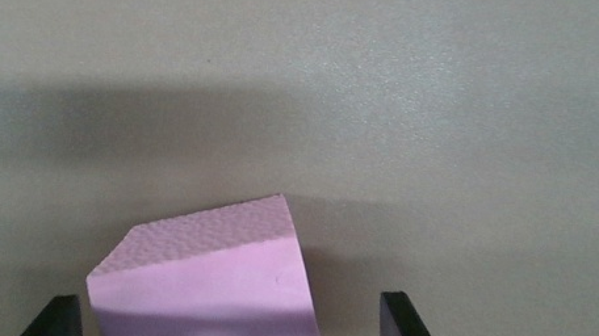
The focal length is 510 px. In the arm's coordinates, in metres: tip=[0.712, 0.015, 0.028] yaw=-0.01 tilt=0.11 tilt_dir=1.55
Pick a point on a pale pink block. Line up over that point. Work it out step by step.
Pale pink block: pixel (202, 301)
Going straight down, the gripper lands at: (232, 301)
Offset right in the picture ~ -0.006 m
Offset up in the picture ~ 0.010 m
Picture right, in the arm's axes = (cos(yaw), sin(yaw)) = (cos(-0.01), sin(-0.01)) = (1.000, -0.010)
Picture up, in the arm's axes = (-sin(yaw), cos(yaw)) = (0.010, 1.000)
Move = offset right * picture right + offset up * picture up = -0.006 * (1.000, -0.010) + 0.010 * (0.010, 1.000) = (-0.006, 0.010) m
New position = tip + move = (0.712, 0.015) + (-0.006, 0.010) = (0.706, 0.025) m
Length of the move = sqrt((-0.006)**2 + 0.010**2) = 0.012 m
Lined up before moving (within 0.02 m)? 0.012 < 0.02, so yes
